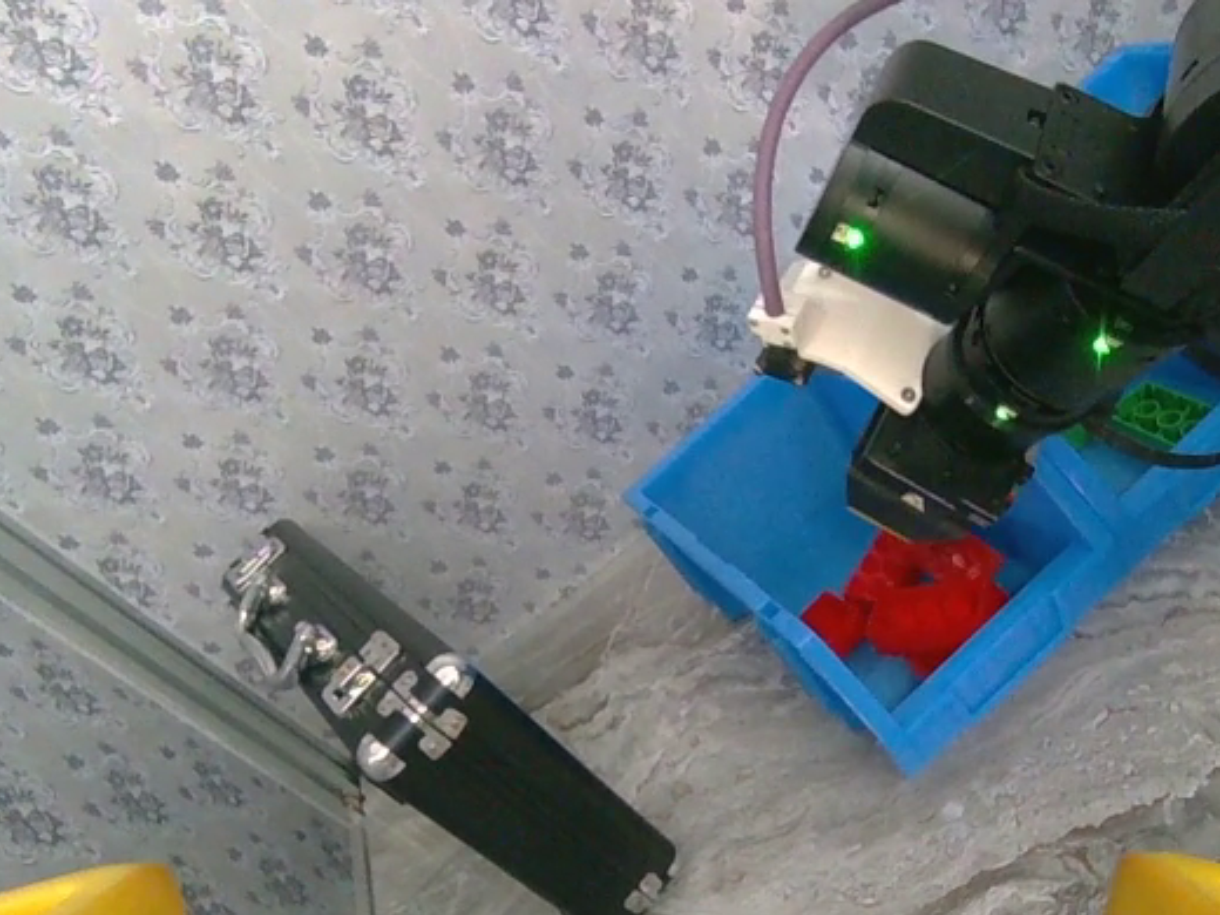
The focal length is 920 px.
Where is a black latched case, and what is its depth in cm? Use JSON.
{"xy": [430, 728], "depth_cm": 39.4}
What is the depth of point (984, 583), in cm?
47.9
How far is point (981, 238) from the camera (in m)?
0.279
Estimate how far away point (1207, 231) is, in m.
0.236
